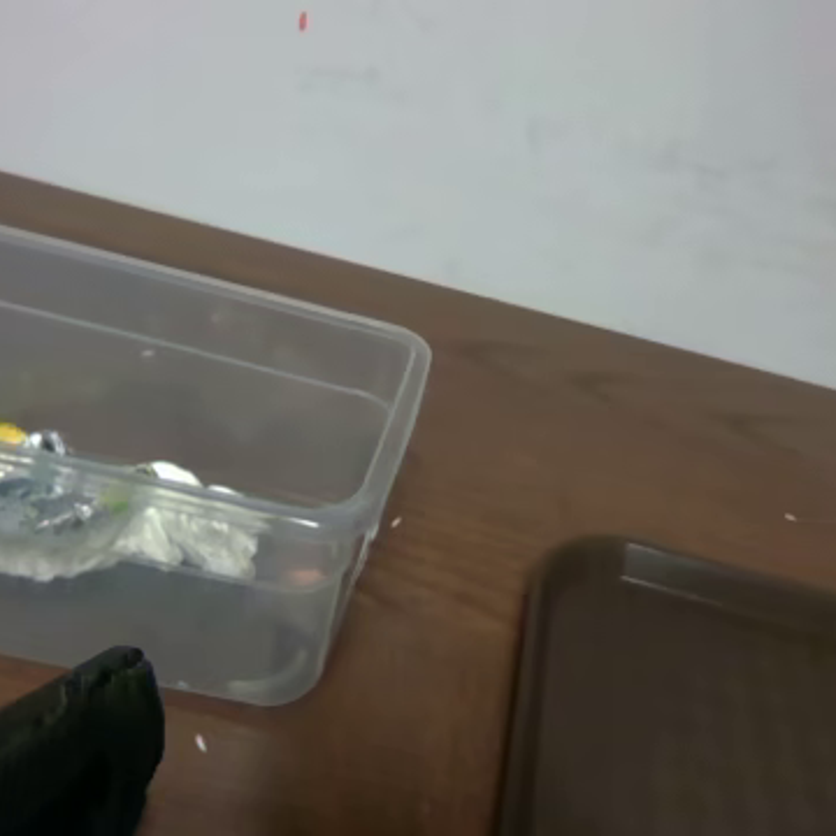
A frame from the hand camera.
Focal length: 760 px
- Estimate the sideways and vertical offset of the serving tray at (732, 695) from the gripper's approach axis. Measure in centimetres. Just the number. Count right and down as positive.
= (9.8, 17.6)
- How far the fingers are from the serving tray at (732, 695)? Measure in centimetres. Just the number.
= 26.2
